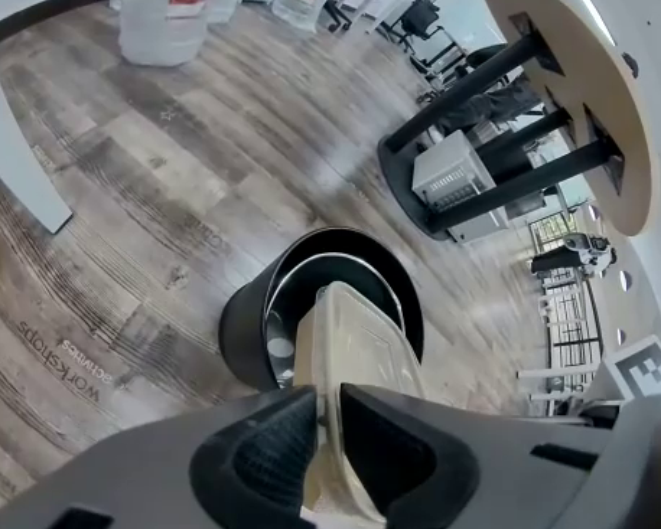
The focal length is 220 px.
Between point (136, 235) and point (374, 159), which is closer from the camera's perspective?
point (136, 235)

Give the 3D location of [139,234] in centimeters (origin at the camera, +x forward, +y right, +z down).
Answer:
(34.1, -36.1, -6.3)

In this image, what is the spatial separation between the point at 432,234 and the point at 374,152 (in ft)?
1.435

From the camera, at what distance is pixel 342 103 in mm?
890

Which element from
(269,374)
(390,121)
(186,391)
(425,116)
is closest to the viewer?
(269,374)

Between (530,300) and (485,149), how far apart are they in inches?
94.33

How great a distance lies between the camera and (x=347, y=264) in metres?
0.287

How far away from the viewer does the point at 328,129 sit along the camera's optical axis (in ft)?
2.478

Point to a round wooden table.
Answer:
[598, 87]

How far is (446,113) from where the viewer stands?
753mm

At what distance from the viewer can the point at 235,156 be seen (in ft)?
1.661

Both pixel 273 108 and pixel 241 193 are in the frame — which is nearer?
pixel 241 193

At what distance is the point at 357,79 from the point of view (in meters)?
1.102

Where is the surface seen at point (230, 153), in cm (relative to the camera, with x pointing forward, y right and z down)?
(50.0, -25.0, -28.2)

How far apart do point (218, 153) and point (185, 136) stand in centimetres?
9.6

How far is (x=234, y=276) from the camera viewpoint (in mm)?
427

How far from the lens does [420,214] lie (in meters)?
0.917

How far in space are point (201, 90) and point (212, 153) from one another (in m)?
0.261
